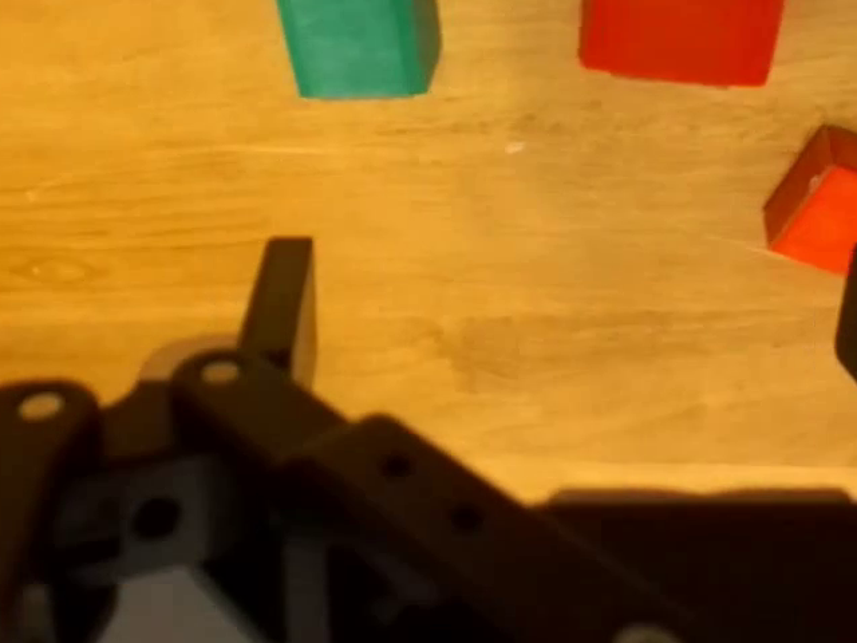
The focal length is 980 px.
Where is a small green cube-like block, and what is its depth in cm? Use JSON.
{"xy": [358, 4], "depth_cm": 23.1}
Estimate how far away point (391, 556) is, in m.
0.08
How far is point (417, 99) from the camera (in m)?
0.28
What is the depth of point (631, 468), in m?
0.36
